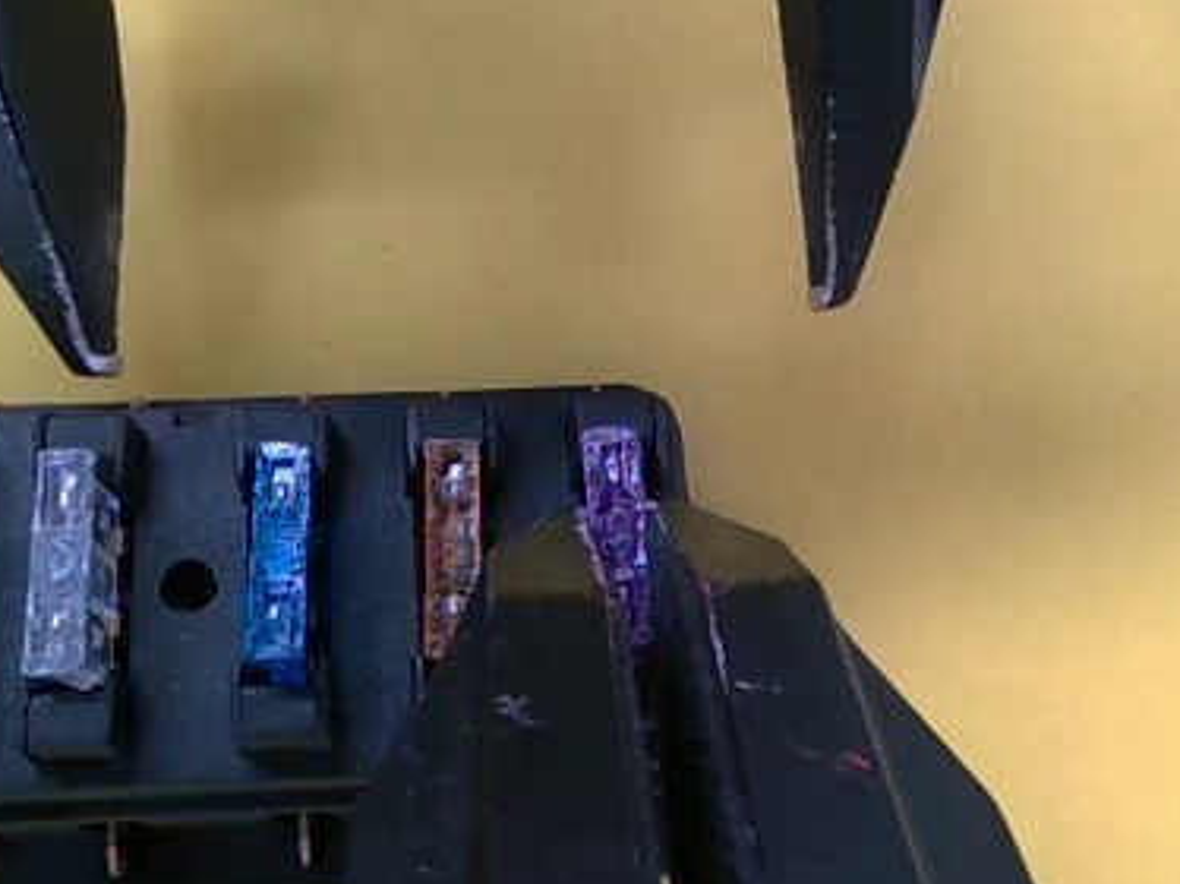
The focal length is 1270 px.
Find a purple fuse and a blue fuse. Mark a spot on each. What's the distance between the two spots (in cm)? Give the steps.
Purple fuse: pixel (610, 449), depth ~ 11.4 cm
Blue fuse: pixel (279, 503), depth ~ 10.0 cm
Difference in the image plane ~ 2.8 cm
Depth difference = 11.4 - 10.0 = 1.4 cm
Total distance = sqrt(difference in the image plane**2 + depth difference**2) = sqrt(2.8**2 + 1.4**2) = 3.1 cm
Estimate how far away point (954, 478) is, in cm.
13.2
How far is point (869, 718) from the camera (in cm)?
6.8
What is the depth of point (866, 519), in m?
0.130
